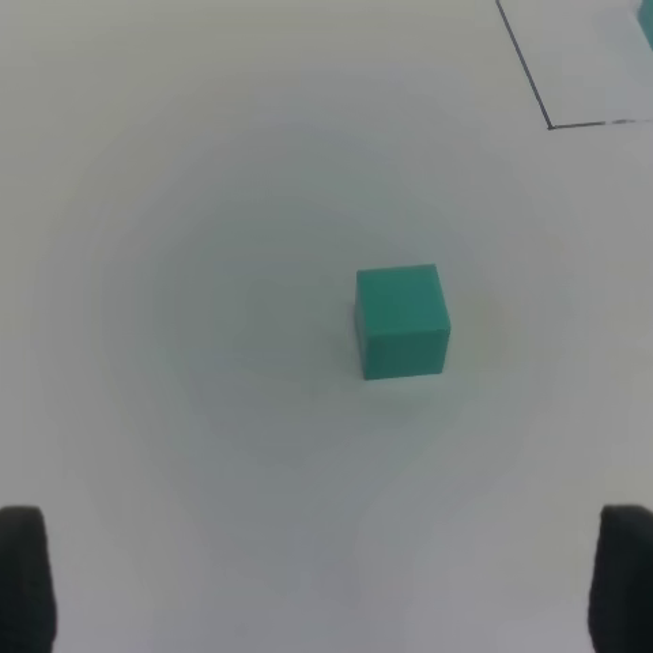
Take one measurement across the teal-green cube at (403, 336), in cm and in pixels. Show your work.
True size ~ 5.6 cm
Edges: (398, 266), (407, 376)
Size in the image = sqrt((407 - 398)**2 + (376 - 266)**2) = 110 px
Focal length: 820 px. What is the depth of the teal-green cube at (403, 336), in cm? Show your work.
Distance = focal length * true size / size in the image = 820 * 5.6 / 110 = 41.7 cm
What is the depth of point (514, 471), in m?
0.393
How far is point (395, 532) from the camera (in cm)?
37.7
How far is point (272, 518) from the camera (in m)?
0.382
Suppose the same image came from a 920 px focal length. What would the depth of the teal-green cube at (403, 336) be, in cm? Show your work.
Distance = focal length * true size / size in the image = 920 * 5.6 / 110 = 46.8 cm
